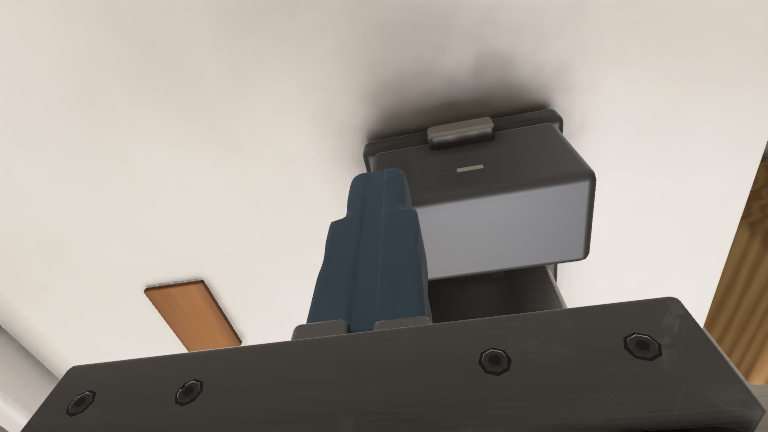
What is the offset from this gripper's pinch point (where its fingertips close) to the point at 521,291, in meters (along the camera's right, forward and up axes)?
(0.099, 0.131, -0.063)

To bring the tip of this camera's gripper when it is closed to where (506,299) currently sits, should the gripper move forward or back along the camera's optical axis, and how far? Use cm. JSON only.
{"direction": "forward", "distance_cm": 12.8}

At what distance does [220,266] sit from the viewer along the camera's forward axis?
35.6 centimetres

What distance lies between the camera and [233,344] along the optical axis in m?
0.408

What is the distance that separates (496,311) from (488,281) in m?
0.030

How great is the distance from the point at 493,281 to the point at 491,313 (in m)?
0.031

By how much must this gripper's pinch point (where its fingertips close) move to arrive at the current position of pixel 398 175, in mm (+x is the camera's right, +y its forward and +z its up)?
(6, -13, 5)

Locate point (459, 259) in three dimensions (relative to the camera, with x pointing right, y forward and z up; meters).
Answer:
(0.042, 0.221, -0.024)

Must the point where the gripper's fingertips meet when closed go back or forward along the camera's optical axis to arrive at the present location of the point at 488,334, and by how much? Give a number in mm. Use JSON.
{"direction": "back", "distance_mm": 90}

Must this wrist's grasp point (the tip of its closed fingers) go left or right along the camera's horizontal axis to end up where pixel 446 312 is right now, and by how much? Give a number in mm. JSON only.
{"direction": "right", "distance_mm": 45}

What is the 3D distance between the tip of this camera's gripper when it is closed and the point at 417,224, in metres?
0.042

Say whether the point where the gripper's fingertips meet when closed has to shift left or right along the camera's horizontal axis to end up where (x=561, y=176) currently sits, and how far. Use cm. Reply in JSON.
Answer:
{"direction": "right", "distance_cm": 8.6}

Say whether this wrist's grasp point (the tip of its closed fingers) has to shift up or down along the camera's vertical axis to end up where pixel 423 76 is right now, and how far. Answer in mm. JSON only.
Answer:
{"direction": "up", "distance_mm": 81}

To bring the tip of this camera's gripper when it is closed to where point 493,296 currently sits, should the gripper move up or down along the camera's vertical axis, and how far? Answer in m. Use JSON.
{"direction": "down", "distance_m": 0.067}

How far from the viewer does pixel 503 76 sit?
257mm

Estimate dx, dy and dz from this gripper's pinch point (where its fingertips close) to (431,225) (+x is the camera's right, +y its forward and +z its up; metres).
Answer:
(0.025, 0.055, -0.014)

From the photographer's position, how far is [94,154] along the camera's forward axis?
297mm

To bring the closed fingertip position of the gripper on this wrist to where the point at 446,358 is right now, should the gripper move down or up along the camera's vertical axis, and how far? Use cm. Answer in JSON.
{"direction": "down", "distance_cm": 3.1}

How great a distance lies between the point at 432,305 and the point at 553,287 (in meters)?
0.086

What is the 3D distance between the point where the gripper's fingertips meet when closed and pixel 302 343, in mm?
90
